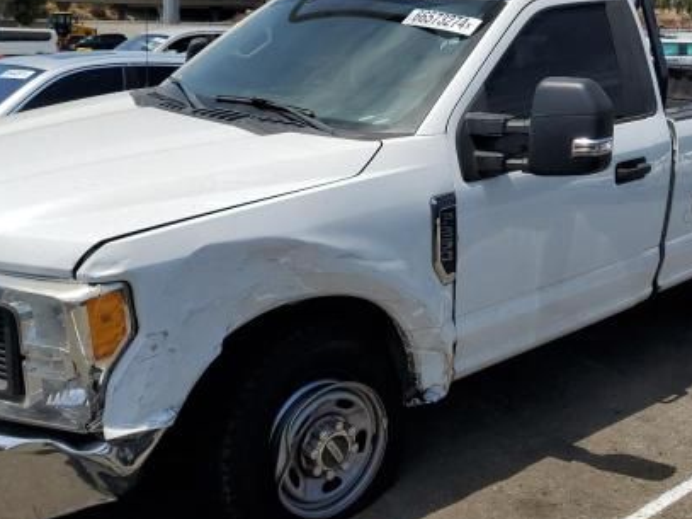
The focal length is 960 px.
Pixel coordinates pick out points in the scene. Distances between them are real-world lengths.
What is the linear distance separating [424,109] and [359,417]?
44.7 inches

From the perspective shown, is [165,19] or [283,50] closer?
[283,50]

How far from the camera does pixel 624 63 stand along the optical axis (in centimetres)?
429

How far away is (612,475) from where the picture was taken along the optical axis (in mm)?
3984

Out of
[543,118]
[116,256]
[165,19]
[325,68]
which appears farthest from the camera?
[165,19]

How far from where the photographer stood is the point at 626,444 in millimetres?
4269

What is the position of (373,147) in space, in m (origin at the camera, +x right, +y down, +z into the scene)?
(0.09, -0.39, 3.33)

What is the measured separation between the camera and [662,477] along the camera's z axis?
3.97m

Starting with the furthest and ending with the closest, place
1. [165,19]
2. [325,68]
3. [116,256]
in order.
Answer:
1. [165,19]
2. [325,68]
3. [116,256]

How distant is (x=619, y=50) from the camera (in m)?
4.27

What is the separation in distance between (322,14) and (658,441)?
7.93 ft

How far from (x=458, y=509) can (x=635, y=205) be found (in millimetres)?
1583

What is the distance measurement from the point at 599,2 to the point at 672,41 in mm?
17384

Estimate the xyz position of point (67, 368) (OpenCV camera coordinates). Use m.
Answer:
(-0.77, 0.30, 2.70)

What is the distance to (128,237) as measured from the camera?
271cm

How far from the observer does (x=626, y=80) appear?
4.28m

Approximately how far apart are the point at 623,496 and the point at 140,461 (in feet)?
6.54

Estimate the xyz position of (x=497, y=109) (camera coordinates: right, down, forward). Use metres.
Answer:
(0.58, -0.58, 3.68)

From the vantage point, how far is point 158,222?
279 centimetres

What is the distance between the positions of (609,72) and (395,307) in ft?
5.46

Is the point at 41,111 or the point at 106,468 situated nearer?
the point at 106,468

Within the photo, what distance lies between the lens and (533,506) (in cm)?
372

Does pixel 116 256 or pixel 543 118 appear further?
pixel 543 118
